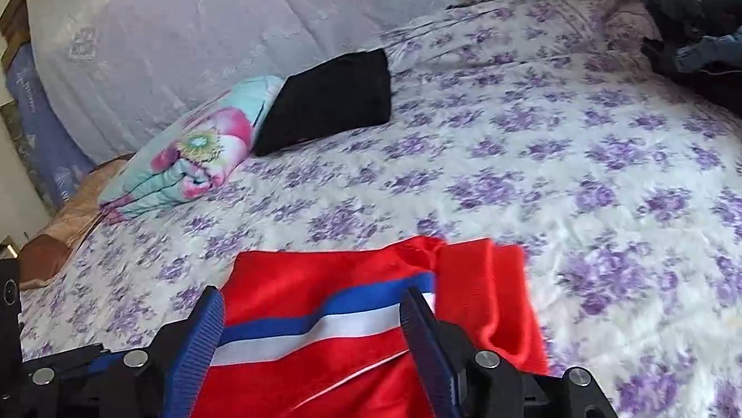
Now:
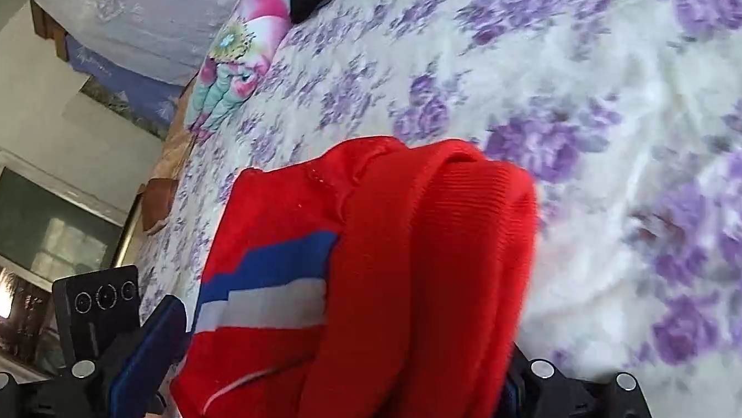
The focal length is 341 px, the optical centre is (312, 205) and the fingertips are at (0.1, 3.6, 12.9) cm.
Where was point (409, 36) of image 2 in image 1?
[407, 195]
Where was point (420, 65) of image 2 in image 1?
[421, 213]
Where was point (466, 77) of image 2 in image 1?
[459, 224]
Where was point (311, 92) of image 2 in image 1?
[294, 214]
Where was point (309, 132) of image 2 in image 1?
[297, 242]
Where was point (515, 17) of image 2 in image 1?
[487, 198]
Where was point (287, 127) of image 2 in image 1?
[263, 235]
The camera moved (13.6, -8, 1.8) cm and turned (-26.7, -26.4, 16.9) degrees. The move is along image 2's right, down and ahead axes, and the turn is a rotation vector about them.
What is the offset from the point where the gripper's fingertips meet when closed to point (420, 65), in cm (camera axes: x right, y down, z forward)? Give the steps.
Same point in image 1: (421, 213)
Lens distortion: noticeable, but triangulation still works here
Corrected for the turn = (421, 213) rotated by (26.7, 26.4, -16.9) degrees = (649, -72)
Disparity in x = 649 - 420 = 229 px
Pixels from centre = 649 - 312 = 337 px
Depth = (focal length · move right - pixels from centre · move ahead) / disparity = (341 · 13.6 - 337 · 1.8) / 229 = (4637.6 - 606.6) / 229 = 4031 / 229 = 17.6 cm
Right of the camera ≈ 6.2 cm
Down from the camera ≈ -8.0 cm
From the fingertips = (right, down, depth) - fingertips = (6.2, -8.0, 17.6) - (0.1, 3.6, 12.9) = (6.1, -11.6, 4.7) cm
If I closed now, would that point be between the fingertips? no
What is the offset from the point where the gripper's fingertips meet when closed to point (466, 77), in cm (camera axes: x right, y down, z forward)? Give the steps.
Same point in image 1: (459, 224)
Lens distortion: noticeable, but triangulation still works here
Corrected for the turn = (459, 224) rotated by (26.7, 26.4, -16.9) degrees = (733, -87)
Disparity in x = 733 - 466 = 267 px
Pixels from centre = 733 - 312 = 421 px
Depth = (focal length · move right - pixels from centre · move ahead) / disparity = (341 · 13.6 - 421 · 1.8) / 267 = (4637.6 - 757.8) / 267 = 3879.8 / 267 = 14.5 cm
Right of the camera ≈ 7.5 cm
Down from the camera ≈ -6.2 cm
From the fingertips = (right, down, depth) - fingertips = (7.5, -6.2, 14.5) - (0.1, 3.6, 12.9) = (7.4, -9.8, 1.6) cm
If I closed now, would that point be between the fingertips? no
